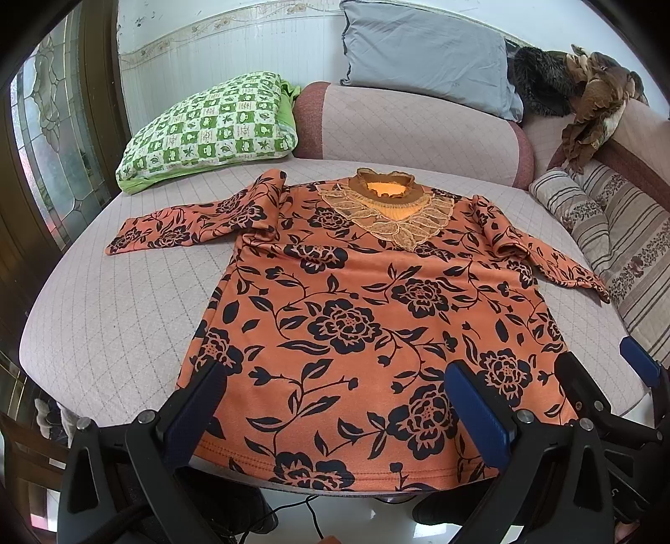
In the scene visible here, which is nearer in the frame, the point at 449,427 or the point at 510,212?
the point at 449,427

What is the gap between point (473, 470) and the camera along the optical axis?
170mm

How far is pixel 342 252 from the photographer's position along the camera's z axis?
337 mm

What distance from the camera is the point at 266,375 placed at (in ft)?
0.78

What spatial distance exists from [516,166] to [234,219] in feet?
2.81

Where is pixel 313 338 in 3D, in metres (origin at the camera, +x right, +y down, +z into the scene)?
(-0.022, 0.055, 0.271)

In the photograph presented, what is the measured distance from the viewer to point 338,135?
636mm

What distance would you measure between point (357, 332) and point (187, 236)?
0.31 meters

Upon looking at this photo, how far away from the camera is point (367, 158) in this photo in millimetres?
668

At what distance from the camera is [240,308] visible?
0.942 ft

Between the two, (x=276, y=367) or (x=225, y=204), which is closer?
(x=276, y=367)

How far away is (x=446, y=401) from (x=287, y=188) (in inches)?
17.80

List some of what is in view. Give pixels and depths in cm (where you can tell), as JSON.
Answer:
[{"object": "pale pink quilted sofa seat", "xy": [117, 302], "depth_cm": 28.9}, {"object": "lace collar", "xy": [413, 232]}]

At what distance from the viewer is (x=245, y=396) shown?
0.728ft

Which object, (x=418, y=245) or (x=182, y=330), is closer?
(x=182, y=330)

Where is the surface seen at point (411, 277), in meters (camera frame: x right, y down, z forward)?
(0.104, -0.013, 0.339)

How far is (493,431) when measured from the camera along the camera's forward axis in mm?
67

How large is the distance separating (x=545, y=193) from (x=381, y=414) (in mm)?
815
